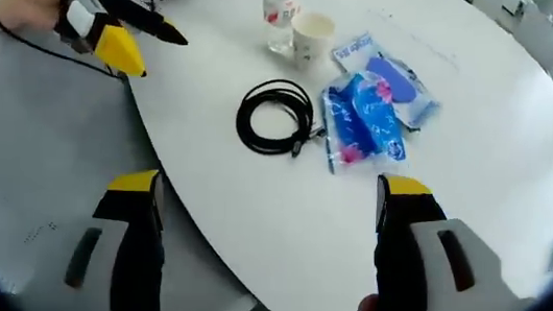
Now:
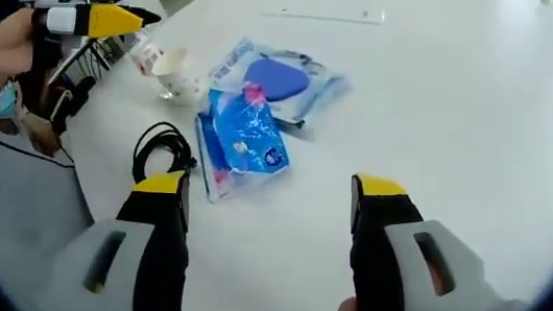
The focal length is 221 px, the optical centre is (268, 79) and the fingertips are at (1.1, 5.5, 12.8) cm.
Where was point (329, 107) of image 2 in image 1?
[427, 124]
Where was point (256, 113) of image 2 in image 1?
[386, 108]
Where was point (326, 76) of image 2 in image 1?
[428, 98]
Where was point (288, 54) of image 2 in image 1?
[401, 64]
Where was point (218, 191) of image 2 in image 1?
[343, 163]
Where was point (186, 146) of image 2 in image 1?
[310, 113]
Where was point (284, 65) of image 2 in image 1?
[398, 73]
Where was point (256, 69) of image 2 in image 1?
[376, 65]
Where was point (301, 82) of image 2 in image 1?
[412, 95]
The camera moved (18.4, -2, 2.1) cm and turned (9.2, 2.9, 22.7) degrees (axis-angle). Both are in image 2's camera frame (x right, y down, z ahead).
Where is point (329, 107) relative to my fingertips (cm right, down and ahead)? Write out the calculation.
In image 1: (427, 124)
Lens distortion: too large to triangulate
Depth by eye ≈ 27.7 cm
Right of the camera ≈ 7.9 cm
Down from the camera ≈ 3.6 cm
Offset = (right, down, depth) - fingertips = (7.9, 3.6, 27.7) - (1.1, 5.5, 12.8) = (6.8, -1.9, 14.9) cm
Would the fingertips close on that exact spot? no
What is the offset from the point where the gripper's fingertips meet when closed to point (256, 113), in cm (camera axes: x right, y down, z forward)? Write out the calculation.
In image 1: (386, 108)
Lens distortion: too large to triangulate
Depth by eye ≈ 27.2 cm
Right of the camera = (x - centre x) × depth / focal length = (256 - 268) × 27.2 / 221 = -1.5 cm
Down from the camera = (y - centre y) × depth / focal length = (113 - 79) × 27.2 / 221 = 4.2 cm
Offset = (right, down, depth) - fingertips = (-1.5, 4.2, 27.2) - (1.1, 5.5, 12.8) = (-2.6, -1.3, 14.4) cm
Would the fingertips close on that exact spot? no
